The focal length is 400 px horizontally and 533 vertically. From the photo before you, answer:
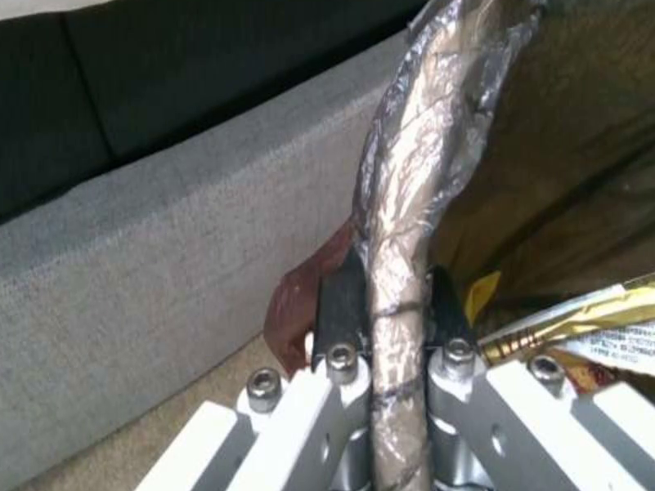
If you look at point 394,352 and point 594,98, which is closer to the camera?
point 394,352

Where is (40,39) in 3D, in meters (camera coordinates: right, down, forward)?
(-0.178, -0.096, 0.251)

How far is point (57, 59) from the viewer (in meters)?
0.260

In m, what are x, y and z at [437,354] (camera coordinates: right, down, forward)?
(0.028, 0.021, 0.101)

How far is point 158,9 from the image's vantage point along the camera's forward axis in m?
0.282

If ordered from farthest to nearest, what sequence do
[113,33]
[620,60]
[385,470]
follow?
[113,33]
[620,60]
[385,470]

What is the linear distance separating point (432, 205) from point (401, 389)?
0.037 m

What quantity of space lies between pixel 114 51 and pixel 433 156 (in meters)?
0.257

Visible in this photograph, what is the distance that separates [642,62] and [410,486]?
0.139 meters

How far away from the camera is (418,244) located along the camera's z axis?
10.3 centimetres

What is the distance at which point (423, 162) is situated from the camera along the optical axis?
0.344ft

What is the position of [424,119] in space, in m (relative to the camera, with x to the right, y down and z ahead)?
(0.026, -0.025, 0.106)

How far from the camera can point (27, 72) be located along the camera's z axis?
0.257m

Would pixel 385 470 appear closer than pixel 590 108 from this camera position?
Yes

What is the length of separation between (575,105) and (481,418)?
115 mm

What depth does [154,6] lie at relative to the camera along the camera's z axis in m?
0.280

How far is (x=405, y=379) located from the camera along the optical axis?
98mm

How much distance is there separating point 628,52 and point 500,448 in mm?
120

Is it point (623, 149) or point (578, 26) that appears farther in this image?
point (623, 149)

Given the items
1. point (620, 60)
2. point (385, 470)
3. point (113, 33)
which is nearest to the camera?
point (385, 470)

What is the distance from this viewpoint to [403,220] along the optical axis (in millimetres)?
104

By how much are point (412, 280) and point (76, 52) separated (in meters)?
0.266

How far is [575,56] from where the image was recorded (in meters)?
0.133
